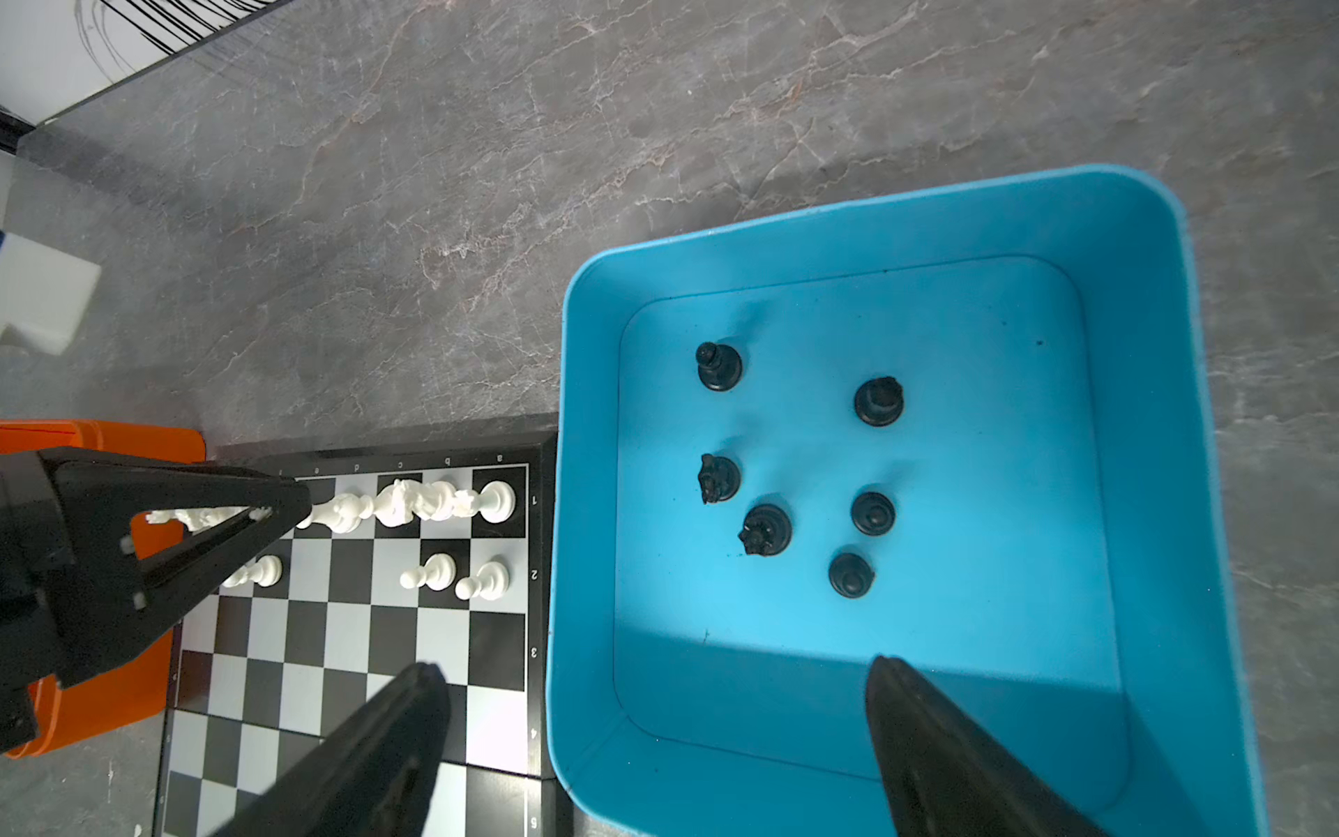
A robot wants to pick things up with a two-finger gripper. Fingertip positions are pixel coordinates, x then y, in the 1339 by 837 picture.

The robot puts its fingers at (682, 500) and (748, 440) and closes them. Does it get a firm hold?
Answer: Yes

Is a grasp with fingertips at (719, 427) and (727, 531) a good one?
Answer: No

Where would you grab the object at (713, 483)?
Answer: [[702, 507], [748, 459]]

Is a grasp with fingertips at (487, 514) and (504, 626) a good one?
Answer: No

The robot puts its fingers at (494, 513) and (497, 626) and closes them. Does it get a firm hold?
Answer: No

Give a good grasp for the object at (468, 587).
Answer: [[481, 545], [504, 618]]

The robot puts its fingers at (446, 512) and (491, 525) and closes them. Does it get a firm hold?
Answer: No

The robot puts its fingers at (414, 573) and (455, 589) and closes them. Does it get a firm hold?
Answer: Yes

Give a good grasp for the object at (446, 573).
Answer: [[411, 565], [463, 573]]

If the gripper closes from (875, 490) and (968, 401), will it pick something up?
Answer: No

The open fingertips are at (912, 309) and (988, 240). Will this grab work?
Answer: No

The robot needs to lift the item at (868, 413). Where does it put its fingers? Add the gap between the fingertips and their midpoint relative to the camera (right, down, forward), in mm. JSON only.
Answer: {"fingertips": [[840, 438], [909, 370]], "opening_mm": 35, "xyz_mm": [86, -4, 183]}

